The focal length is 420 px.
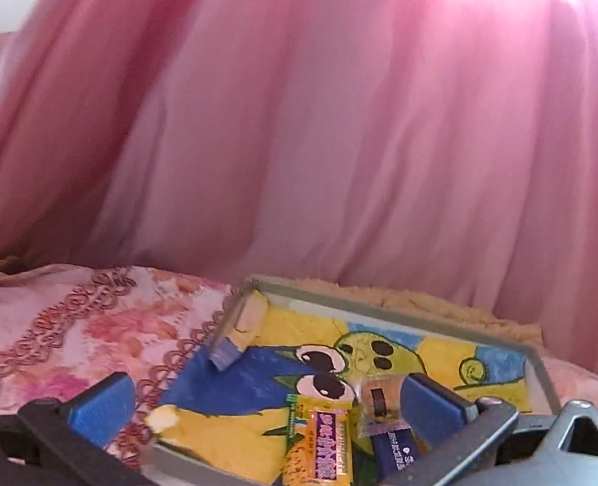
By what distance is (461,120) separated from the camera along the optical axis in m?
0.51

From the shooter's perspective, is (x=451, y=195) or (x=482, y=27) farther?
(x=451, y=195)

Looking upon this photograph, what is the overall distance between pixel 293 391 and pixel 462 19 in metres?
0.49

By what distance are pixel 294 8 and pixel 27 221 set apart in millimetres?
475

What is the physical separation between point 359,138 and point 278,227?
0.18 metres

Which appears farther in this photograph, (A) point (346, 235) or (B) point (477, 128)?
(A) point (346, 235)

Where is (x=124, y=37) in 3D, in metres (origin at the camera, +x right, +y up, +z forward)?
(-0.212, 0.262, 0.442)

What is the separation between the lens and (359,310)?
465 mm

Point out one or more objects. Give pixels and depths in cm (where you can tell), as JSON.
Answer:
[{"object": "bedspread", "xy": [1, 352], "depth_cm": 34.1}, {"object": "dark blue packet", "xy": [397, 448], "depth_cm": 28.6}, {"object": "small clear packet", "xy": [380, 400]}, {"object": "shallow tray", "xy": [381, 315], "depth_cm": 46.3}, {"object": "yellow packet", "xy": [321, 450], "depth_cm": 29.0}, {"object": "pink curtain", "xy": [377, 139], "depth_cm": 55.4}]

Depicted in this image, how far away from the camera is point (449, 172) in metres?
0.54

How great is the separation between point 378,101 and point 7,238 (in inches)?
21.85

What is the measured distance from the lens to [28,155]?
42.5cm

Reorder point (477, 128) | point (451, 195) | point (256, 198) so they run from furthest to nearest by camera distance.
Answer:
point (256, 198)
point (451, 195)
point (477, 128)

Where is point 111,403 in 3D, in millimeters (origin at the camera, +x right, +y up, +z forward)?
(-55, -47, 107)

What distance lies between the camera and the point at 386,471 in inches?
10.42

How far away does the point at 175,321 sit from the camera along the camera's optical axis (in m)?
0.42

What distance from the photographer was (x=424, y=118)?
51.5 cm

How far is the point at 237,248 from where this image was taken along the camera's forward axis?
0.62 metres
